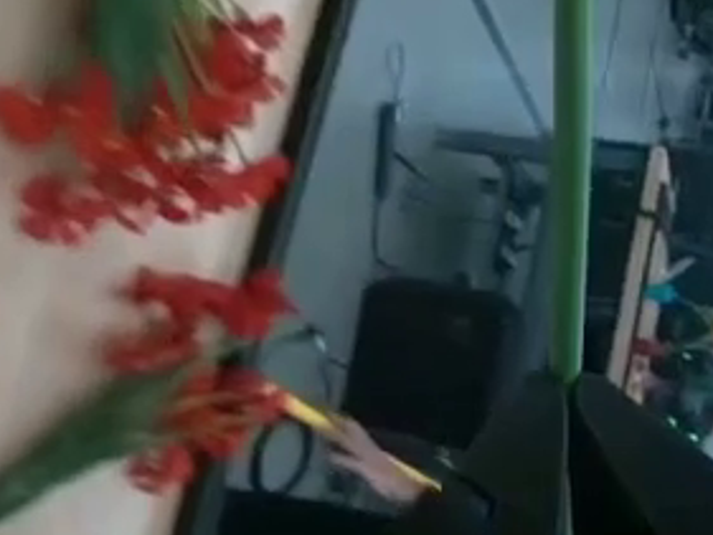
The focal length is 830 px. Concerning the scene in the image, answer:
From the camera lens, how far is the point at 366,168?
8.195 feet

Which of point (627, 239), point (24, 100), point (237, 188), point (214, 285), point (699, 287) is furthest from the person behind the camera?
point (699, 287)

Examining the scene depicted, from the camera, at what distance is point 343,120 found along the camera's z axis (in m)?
2.330

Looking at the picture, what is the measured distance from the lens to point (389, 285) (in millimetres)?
2639

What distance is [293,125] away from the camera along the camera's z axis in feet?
1.933

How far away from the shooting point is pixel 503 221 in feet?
9.893

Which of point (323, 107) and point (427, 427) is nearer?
point (323, 107)

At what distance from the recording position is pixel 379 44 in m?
2.424

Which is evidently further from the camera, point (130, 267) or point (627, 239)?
point (627, 239)

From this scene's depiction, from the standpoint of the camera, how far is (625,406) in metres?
0.089

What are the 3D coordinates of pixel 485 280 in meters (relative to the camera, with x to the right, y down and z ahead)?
(0.490, 0.048, 3.031)

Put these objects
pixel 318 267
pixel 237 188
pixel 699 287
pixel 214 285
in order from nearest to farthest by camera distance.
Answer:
1. pixel 237 188
2. pixel 214 285
3. pixel 318 267
4. pixel 699 287

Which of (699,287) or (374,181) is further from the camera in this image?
(699,287)

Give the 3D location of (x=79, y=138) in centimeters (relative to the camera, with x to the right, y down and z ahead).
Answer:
(-11.9, -5.7, 38.3)

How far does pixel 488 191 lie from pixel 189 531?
105.82 inches

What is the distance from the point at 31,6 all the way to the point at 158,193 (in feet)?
0.326

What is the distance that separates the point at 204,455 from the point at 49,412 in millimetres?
132

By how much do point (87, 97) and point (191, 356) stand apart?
175mm

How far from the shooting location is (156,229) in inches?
19.58

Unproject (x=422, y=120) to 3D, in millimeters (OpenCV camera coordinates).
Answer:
(231, -498, 2777)

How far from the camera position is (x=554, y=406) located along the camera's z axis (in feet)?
0.295

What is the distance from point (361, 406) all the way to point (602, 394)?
254.8cm

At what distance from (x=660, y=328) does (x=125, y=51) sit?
2649 millimetres
